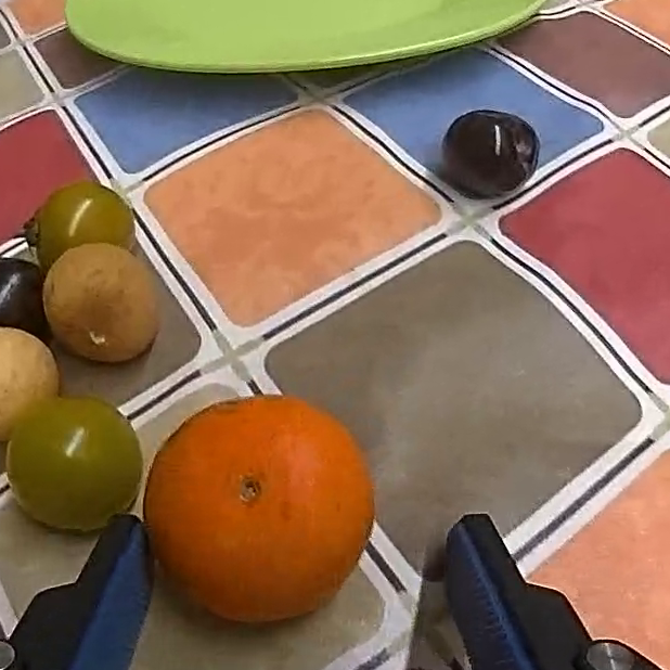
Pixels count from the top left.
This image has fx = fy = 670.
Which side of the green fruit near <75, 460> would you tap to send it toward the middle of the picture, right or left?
left
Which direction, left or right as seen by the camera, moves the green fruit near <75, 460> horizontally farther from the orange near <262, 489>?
left
